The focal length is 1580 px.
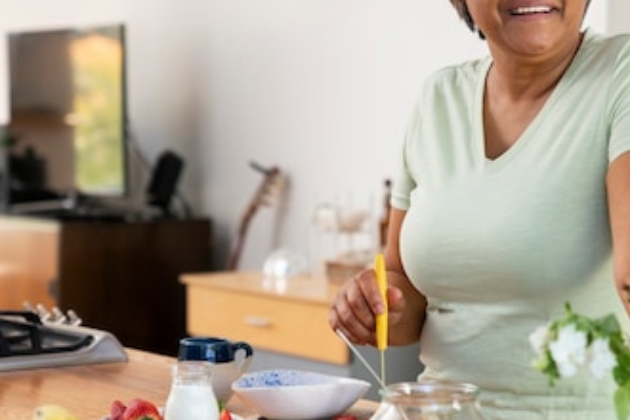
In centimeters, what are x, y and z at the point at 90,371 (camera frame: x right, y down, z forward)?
(-37, 27, 265)

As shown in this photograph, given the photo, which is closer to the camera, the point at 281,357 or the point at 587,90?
the point at 587,90

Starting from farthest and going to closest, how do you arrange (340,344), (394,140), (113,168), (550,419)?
(113,168) → (394,140) → (340,344) → (550,419)

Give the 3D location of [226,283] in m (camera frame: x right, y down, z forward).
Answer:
(-0.26, 0.22, 4.70)

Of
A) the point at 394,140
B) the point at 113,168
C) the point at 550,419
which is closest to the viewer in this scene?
the point at 550,419

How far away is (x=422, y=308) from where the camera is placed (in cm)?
238

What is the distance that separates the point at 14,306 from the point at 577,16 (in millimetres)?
4088

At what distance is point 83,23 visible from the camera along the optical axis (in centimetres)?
664

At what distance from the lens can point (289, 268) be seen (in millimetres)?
4828

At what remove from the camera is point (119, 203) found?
6210 millimetres

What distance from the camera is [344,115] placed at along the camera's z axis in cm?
523

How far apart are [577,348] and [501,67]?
92 cm

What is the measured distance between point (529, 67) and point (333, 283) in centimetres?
243

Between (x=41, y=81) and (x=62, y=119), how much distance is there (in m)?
0.21

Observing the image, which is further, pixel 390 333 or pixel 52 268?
pixel 52 268

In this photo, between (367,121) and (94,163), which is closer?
(367,121)

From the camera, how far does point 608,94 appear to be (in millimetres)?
2080

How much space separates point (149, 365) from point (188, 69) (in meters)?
3.43

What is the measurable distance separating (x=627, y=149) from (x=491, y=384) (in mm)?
382

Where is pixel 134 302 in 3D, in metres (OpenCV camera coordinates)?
(-0.65, 0.34, 5.77)

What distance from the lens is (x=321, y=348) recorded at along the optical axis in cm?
424

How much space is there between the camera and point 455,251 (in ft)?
7.16

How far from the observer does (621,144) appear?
2.02 meters
